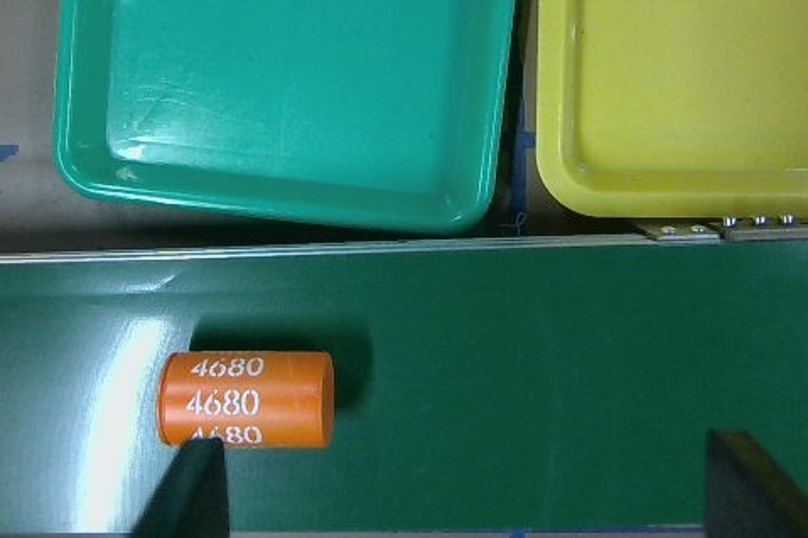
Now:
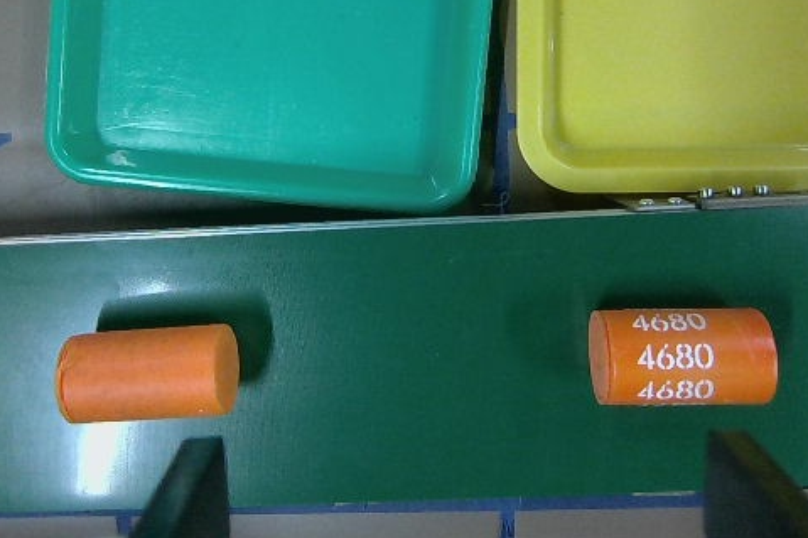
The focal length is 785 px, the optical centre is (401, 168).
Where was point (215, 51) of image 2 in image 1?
[227, 64]
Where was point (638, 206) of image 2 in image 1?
[660, 234]
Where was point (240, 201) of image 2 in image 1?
[251, 217]
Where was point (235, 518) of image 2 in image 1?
[242, 534]
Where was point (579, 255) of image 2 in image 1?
[598, 284]
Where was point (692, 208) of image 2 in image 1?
[716, 238]
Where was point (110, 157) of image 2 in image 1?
[119, 172]
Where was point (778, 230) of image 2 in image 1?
[802, 261]
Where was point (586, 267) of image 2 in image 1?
[605, 296]
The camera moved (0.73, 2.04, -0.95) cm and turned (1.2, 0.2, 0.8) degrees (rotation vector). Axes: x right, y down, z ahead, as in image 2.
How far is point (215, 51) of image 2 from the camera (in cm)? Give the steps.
Same point in image 1: (227, 64)
Lens distortion: small
With the camera's turn undone = (227, 64) rotated by (-1.2, -0.2, -0.8) degrees = (223, 83)
Shift in y = 83 - 51 = 32 px
Pixels from centre = 83 - 168 = -85 px
Depth = (focal length * move down - pixels from centre * move ahead) / shift = (785 * 2.04 - (-85) * (-0.95)) / 32 = (1601.4 - 80.75) / 32 = 1520.65 / 32 = 47.5 cm
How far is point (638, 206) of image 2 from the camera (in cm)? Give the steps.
Same point in image 1: (660, 234)
Lens distortion: small
With the camera's turn undone = (660, 234) rotated by (-1.2, -0.2, -0.8) degrees = (658, 247)
Shift in y = 247 - 206 = 41 px
Pixels from centre = 247 - 168 = 79 px
Depth = (focal length * move down - pixels from centre * move ahead) / shift = (785 * 2.04 - 79 * (-0.95)) / 41 = (1601.4 - (-75.05)) / 41 = 1676.45 / 41 = 40.9 cm
